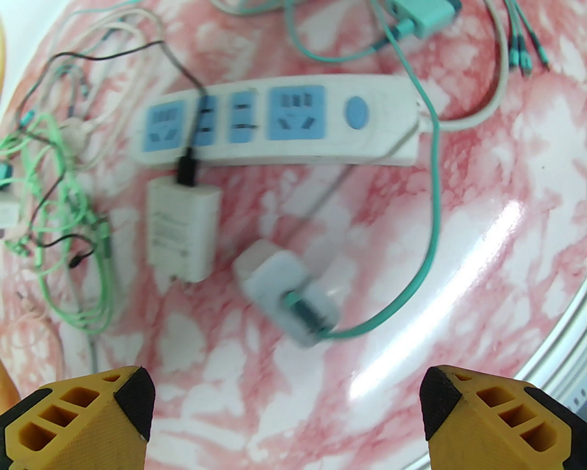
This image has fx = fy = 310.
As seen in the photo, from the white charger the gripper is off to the right.
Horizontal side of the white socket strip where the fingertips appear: left
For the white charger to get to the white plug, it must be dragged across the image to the right.
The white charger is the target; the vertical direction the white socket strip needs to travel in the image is down.
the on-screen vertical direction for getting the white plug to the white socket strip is up
